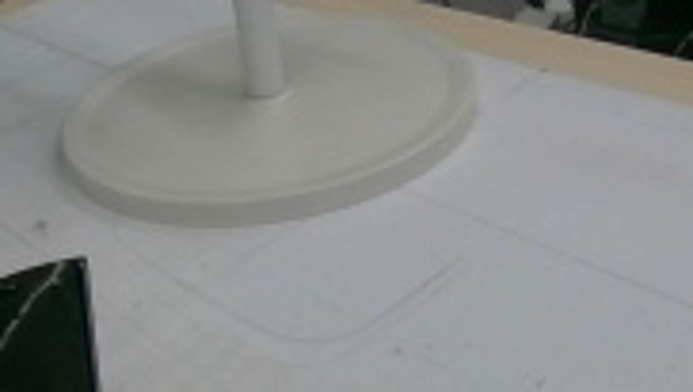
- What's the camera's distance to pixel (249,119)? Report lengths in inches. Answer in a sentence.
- The z-distance from the camera to pixel (249,119) is 15.8 inches.
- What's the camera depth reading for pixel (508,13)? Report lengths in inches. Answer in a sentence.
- The range from the camera to pixel (508,13) is 87.3 inches.
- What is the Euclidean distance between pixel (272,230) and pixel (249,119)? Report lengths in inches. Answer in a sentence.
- The real-world distance between pixel (272,230) and pixel (249,119) is approximately 3.2 inches.
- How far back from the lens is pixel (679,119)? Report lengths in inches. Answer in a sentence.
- Relative to the camera, pixel (679,119) sits at a depth of 14.9 inches.
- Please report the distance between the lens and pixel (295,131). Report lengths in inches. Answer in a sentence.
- The camera is separated from pixel (295,131) by 15.2 inches.
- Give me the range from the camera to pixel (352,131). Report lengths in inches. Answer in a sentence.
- Pixel (352,131) is at a depth of 14.9 inches.
